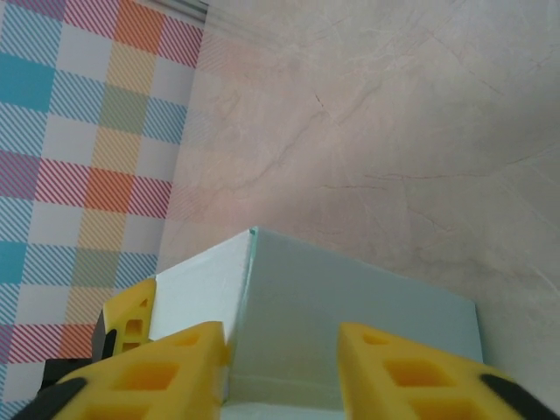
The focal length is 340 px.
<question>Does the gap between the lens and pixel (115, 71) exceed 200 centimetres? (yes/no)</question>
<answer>No.</answer>
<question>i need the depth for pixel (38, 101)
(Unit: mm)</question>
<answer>About 650 millimetres from the camera.</answer>
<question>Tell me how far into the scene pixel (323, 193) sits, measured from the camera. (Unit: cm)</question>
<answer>About 24.4 centimetres.</answer>
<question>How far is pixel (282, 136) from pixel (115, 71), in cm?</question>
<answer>~55.7 centimetres</answer>
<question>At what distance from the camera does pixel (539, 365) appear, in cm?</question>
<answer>That's 11.7 centimetres.</answer>
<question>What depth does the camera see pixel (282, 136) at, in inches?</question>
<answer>12.4 inches from the camera.</answer>
